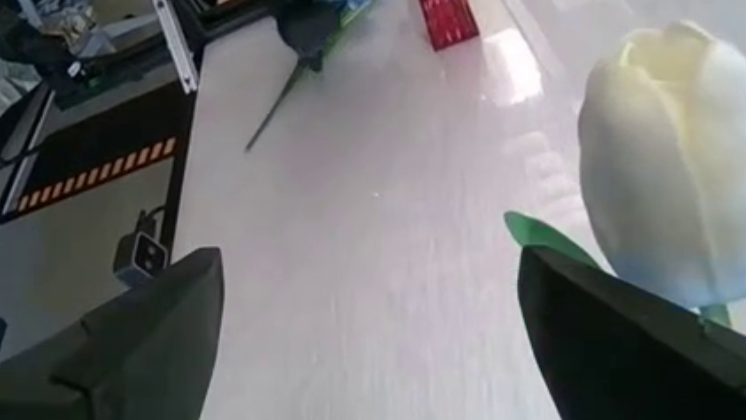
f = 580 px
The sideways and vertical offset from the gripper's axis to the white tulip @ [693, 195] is 4.4 centimetres to the right and 2.3 centimetres up.
